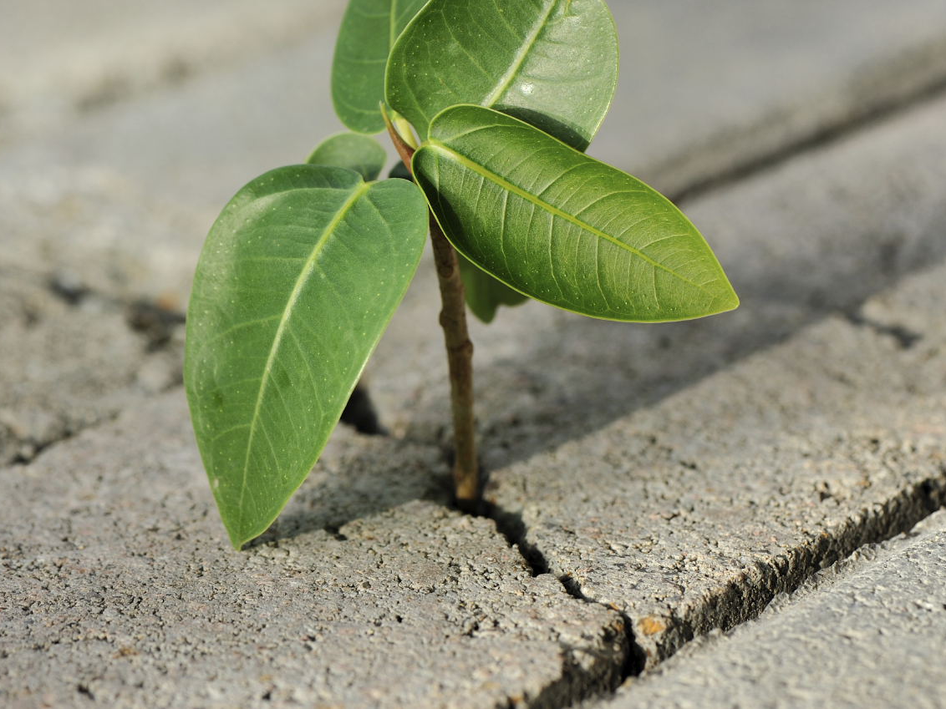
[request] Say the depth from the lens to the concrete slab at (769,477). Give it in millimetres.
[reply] 579 millimetres
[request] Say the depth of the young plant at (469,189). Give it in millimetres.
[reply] 515 millimetres
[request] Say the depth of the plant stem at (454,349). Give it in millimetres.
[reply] 558 millimetres
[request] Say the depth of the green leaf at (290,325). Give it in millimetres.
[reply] 512 millimetres
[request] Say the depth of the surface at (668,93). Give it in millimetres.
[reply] 828 millimetres
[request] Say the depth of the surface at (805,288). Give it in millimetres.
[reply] 681 millimetres
